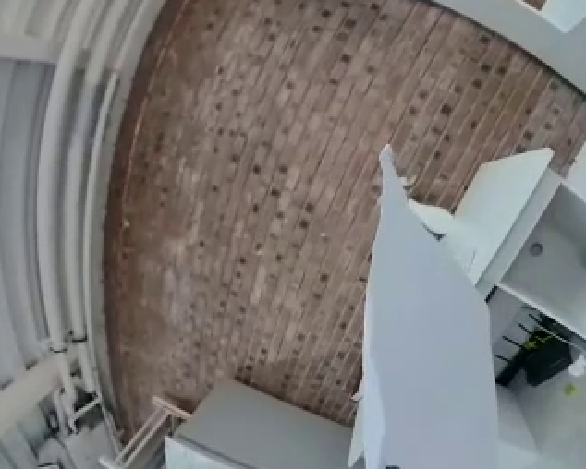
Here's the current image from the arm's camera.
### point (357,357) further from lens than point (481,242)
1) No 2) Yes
2) Yes

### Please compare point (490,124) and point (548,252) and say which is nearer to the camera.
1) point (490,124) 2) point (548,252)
2) point (548,252)

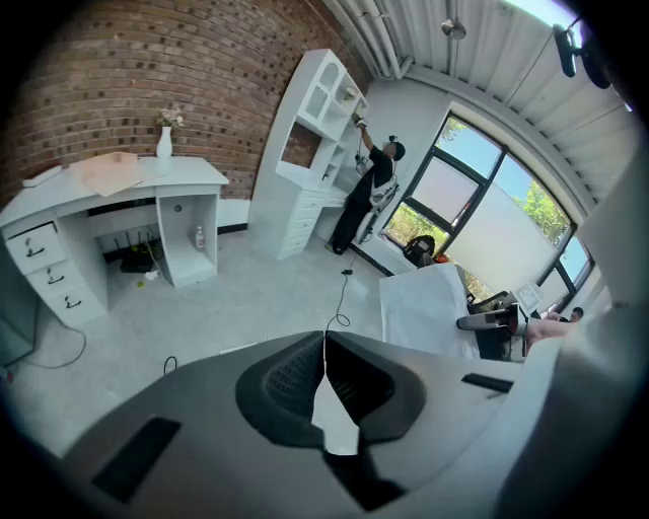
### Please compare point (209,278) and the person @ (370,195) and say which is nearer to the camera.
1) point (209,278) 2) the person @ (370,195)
1) point (209,278)

